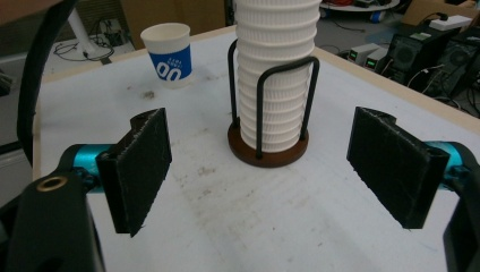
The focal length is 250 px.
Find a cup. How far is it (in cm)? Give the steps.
Position in the image: (176, 59)
Endpoints: (164, 24), (168, 86)
Size in pixels = sqrt((168 - 164)**2 + (86 - 24)**2) = 62 px
Actual size ~ 11.0 cm
Distance from the camera = focal length * actual size / size in pixels = 250 * 11.0 / 62 = 44.4 cm
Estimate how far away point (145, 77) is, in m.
0.479
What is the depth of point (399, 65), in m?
1.391
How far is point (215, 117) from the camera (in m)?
0.376
